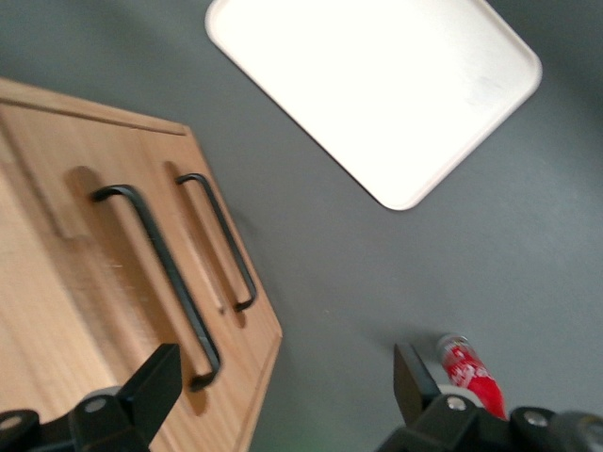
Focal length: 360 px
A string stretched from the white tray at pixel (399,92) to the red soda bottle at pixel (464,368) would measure 0.377 metres.
